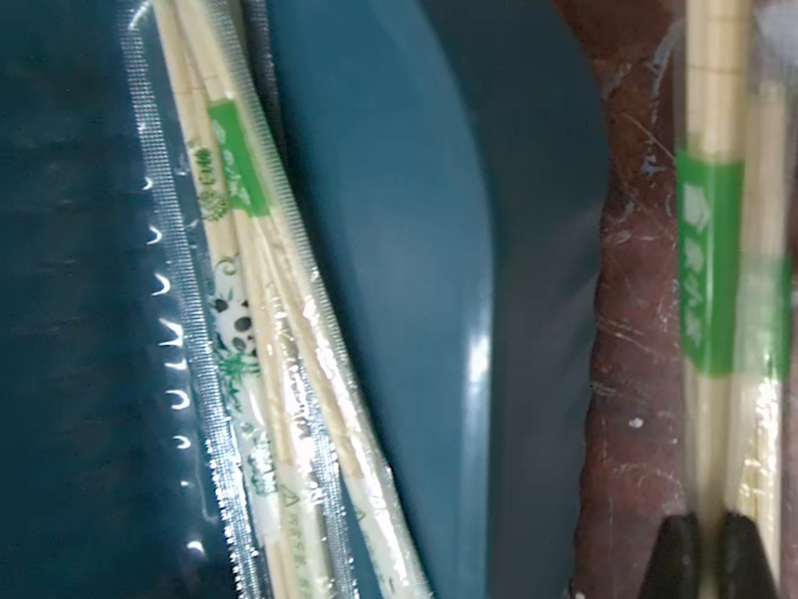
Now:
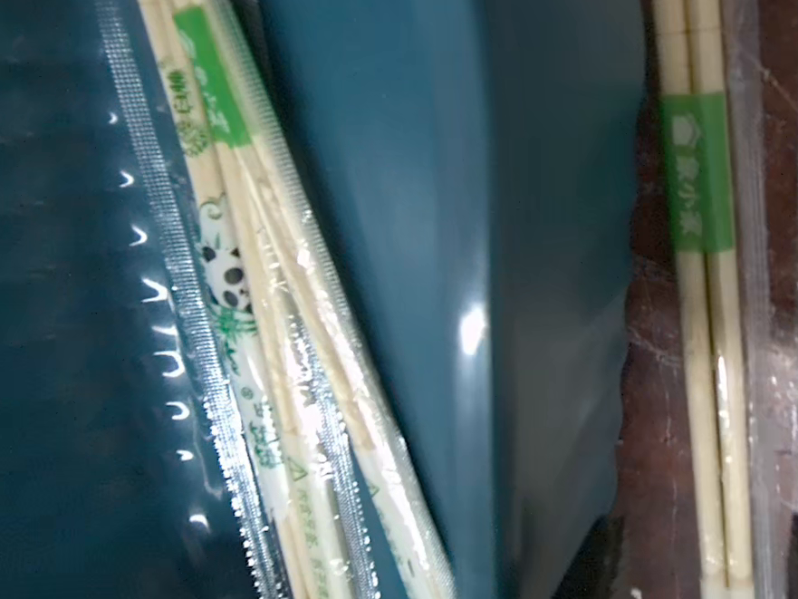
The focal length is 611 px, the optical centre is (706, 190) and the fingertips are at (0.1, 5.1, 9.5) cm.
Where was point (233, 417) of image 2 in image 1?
[231, 451]
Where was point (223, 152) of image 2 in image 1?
[241, 218]
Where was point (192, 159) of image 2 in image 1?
[211, 223]
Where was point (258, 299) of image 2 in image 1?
[263, 344]
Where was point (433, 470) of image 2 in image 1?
[416, 496]
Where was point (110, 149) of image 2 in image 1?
[140, 211]
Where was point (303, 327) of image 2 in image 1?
[303, 369]
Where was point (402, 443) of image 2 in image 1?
[388, 472]
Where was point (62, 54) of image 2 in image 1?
[99, 132]
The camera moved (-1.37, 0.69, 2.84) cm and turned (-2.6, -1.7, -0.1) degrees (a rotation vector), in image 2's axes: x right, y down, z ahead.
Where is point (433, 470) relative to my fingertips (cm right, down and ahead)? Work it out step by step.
In image 1: (416, 496)
Lens distortion: small, but non-square pixels can throw off triangulation
Depth by eye ≈ 14.9 cm
Right of the camera ≈ -6.7 cm
Down from the camera ≈ 6.4 cm
Offset = (right, down, depth) - fingertips = (-6.7, 6.4, 14.9) - (0.1, 5.1, 9.5) = (-6.8, 1.3, 5.4) cm
If I closed now, would that point be between the fingertips? no
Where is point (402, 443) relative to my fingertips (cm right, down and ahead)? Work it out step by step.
In image 1: (388, 472)
Lens distortion: small, but non-square pixels can throw off triangulation
Depth by eye ≈ 14.7 cm
Right of the camera ≈ -7.3 cm
Down from the camera ≈ 5.7 cm
Offset = (right, down, depth) - fingertips = (-7.3, 5.7, 14.7) - (0.1, 5.1, 9.5) = (-7.4, 0.6, 5.2) cm
If I closed now, would that point be between the fingertips? no
